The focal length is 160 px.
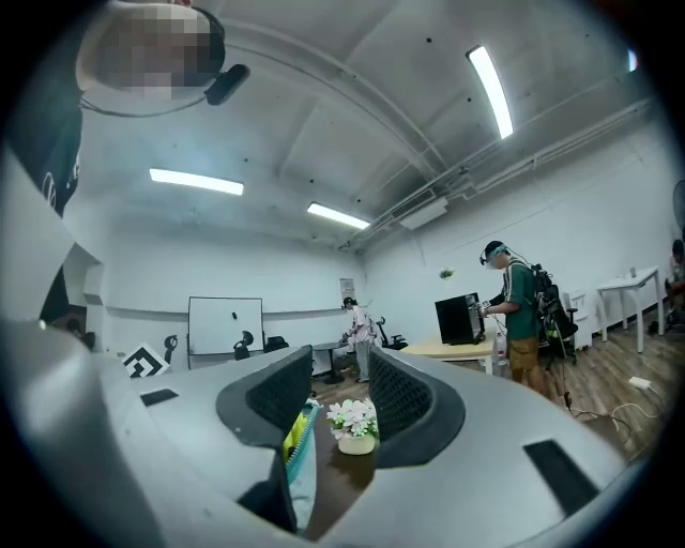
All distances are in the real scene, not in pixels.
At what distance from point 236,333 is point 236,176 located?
2586 mm

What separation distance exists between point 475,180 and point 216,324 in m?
5.239

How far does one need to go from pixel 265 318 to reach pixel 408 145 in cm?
378.7

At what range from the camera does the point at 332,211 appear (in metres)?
2.491

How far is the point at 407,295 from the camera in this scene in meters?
3.595

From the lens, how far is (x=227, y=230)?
113.27 inches

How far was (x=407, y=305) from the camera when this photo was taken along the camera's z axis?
3.573m

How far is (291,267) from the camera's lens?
3516 mm

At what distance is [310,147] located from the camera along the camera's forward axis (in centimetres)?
200.7

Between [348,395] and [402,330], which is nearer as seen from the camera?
[348,395]

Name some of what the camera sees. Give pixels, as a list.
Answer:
- pouch (300, 451)

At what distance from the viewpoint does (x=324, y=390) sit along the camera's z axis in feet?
8.058

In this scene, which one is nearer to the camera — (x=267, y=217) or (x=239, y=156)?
(x=239, y=156)

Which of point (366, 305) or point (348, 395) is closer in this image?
point (348, 395)

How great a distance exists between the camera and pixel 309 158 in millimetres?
2181

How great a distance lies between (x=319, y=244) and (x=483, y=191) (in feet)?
12.125

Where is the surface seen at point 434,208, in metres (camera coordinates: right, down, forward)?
(1.732, -1.168, 2.682)

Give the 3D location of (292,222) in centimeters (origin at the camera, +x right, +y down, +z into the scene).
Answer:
(-109.3, -108.6, 346.4)
